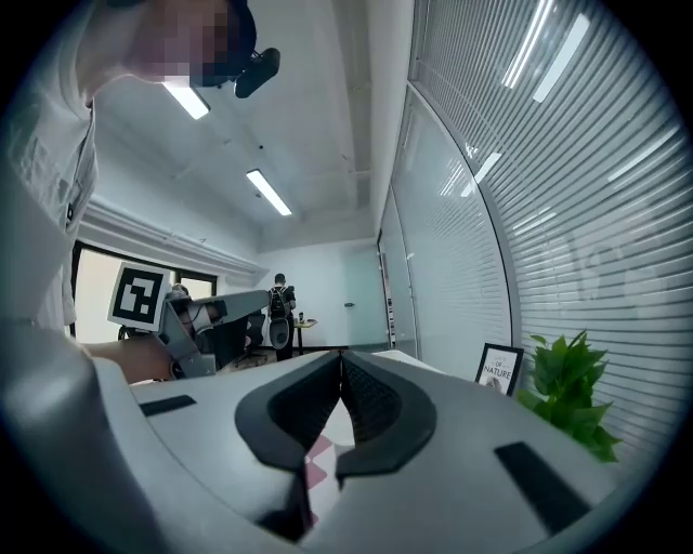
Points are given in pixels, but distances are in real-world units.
how far apart the point at (423, 335) and the point at (474, 185)
Use a full sentence. Answer: Between the point at (423, 335) and the point at (474, 185), the distance is 1.21 m.
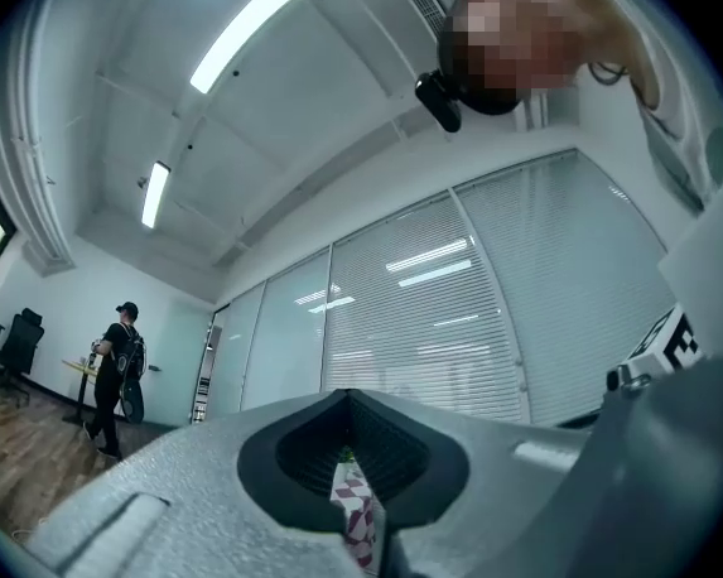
how far apart the point at (263, 381) and the point at (403, 202)
Use a full sentence. Answer: Between the point at (263, 381) and the point at (403, 202), the distance is 2.00 m.
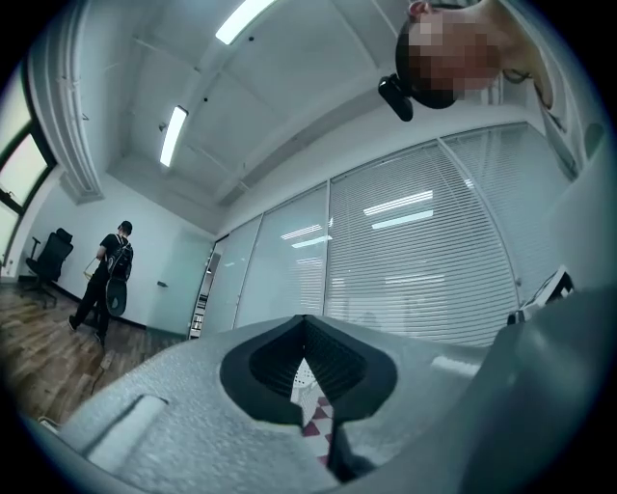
how far apart the point at (177, 270) and the point at (249, 205)
Use a full sentence. Answer: Between the point at (177, 270) and the point at (249, 205), the distance is 2.16 m.
